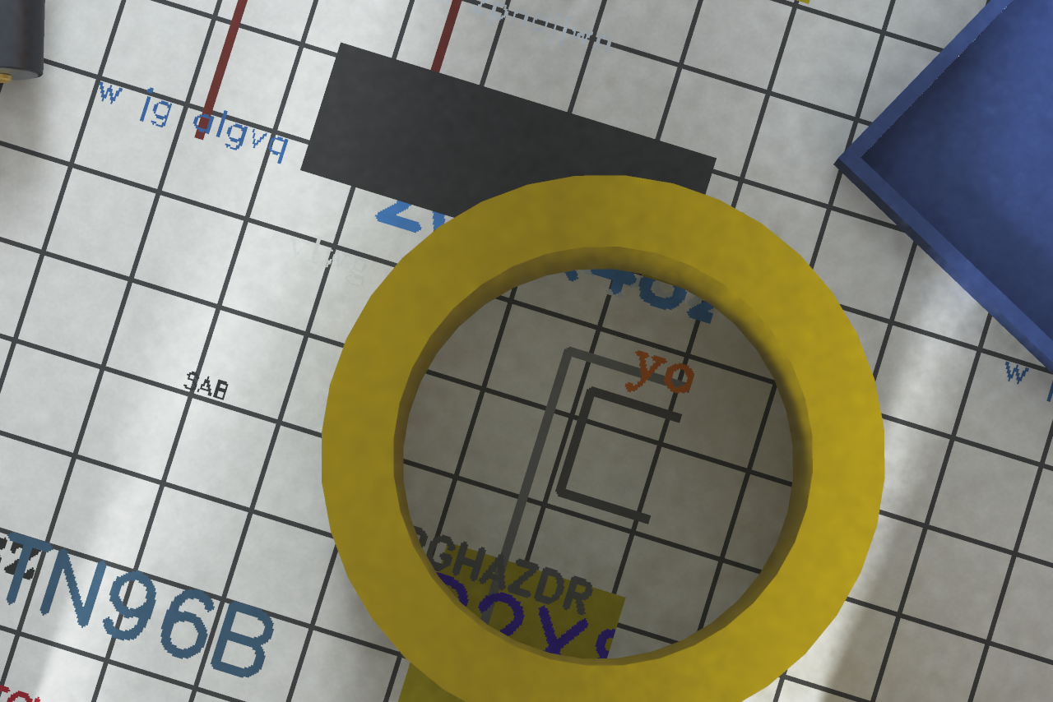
(1) If I drew a straight line from the spot at pixel 626,257 to the spot at pixel 389,474, how long would it be (m)?
Solution: 0.063
(2) Estimate depth: the spot at pixel 334,225. Use m.
Solution: 0.681
(3) does the spot at pixel 392,315 sit further than 0.3 m away from the lens
Yes or no?
Solution: Yes.
(4) Where along the depth axis is the spot at pixel 1041,547, counting from the camera (m)?
Solution: 0.677
(5) How far is the spot at pixel 639,349 located from the spot at pixel 509,265 (m)?
Solution: 0.056
(6) What depth would a depth sensor at the camera report for the spot at pixel 509,265 (m)?
Solution: 0.632
